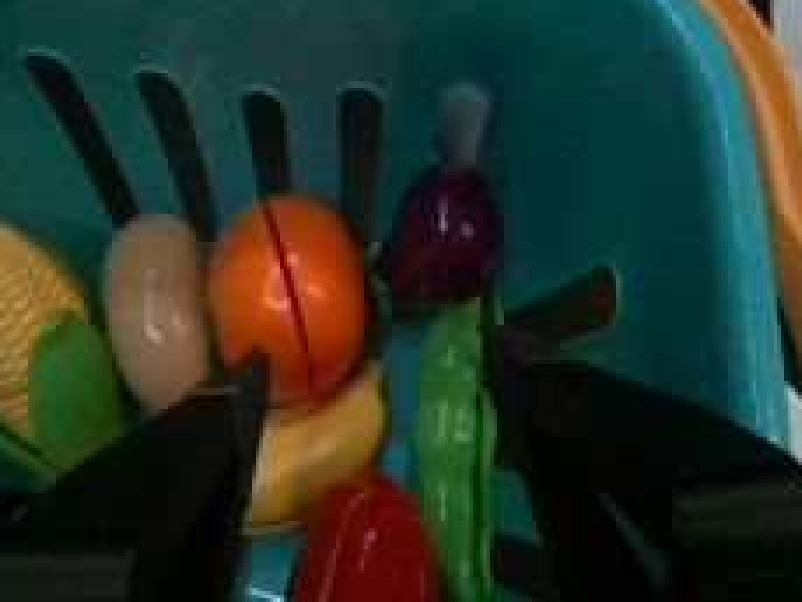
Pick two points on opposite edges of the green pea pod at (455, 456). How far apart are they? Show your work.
True size ≈ 2.7 cm
Endpoints: (415, 456), (492, 456)
Size in the image = 492 - 415 = 77 px
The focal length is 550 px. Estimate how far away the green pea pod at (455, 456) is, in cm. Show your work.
Distance from the camera = focal length · true size / size in the image = 550 · 2.7 / 77 = 19.3 cm
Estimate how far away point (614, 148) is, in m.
0.141
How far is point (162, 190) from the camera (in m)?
0.208
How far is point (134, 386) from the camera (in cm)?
19.4
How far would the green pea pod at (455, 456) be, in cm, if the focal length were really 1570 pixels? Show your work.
Distance from the camera = focal length · true size / size in the image = 1570 · 2.7 / 77 = 55.1 cm
